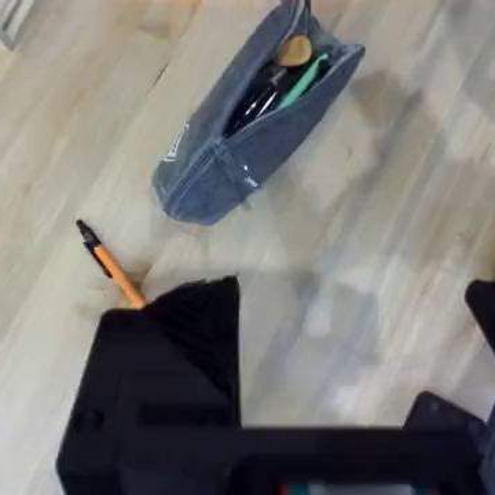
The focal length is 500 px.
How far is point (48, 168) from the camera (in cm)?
49.7
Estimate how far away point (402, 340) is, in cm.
49.1
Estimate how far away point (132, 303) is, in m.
0.476
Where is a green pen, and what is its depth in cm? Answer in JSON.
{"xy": [307, 74], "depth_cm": 48.6}
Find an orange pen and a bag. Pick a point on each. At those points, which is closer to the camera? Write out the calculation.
Orange pen: pixel (94, 245), depth: about 48.0 cm
Bag: pixel (215, 165), depth: about 41.7 cm
Depths: 41.7 < 48.0
Closer to the camera: bag
